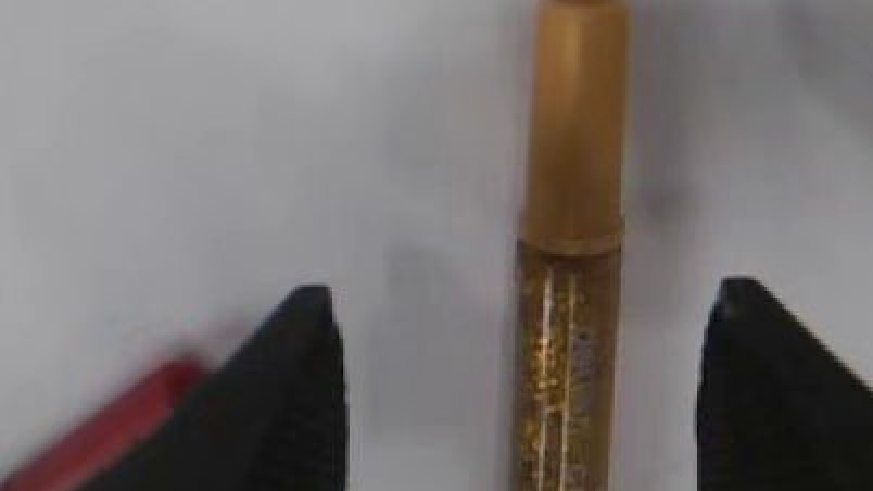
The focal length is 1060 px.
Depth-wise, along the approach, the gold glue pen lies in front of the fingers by 0.012 m.
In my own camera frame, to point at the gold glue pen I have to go down.
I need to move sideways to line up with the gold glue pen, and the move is 0.007 m to the right.
